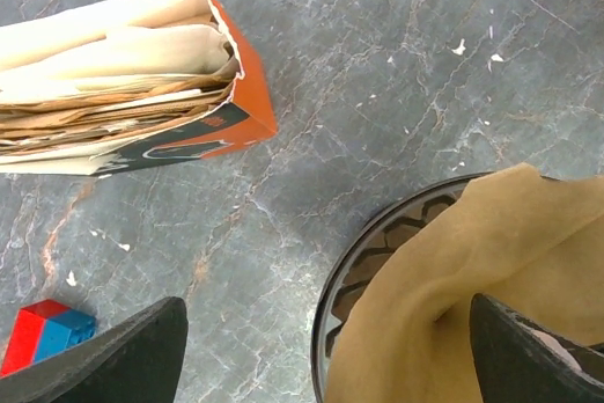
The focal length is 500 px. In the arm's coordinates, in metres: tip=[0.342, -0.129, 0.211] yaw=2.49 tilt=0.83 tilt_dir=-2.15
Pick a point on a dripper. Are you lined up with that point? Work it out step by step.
Dripper: pixel (354, 268)
Spot straight below the gripper: (326, 304)
Error right in the image ≈ 0.008 m
Error up in the image ≈ 0.011 m
Image right, in the arm's axes = (cos(yaw), sin(yaw)) = (cos(2.49), sin(2.49)) = (-0.795, 0.606)
Image up, in the arm's axes = (-sin(yaw), cos(yaw)) = (-0.606, -0.795)
Move = error right · image right + error up · image up = 0.008 · (-0.795, 0.606) + 0.011 · (-0.606, -0.795) = (-0.013, -0.004) m
Goal = tip + move = (0.342, -0.129) + (-0.013, -0.004) = (0.329, -0.133) m
Length of the move = √((-0.013)² + (-0.004)²) = 0.014 m
Lined up (within 0.02 m)? 0.014 < 0.02, so yes
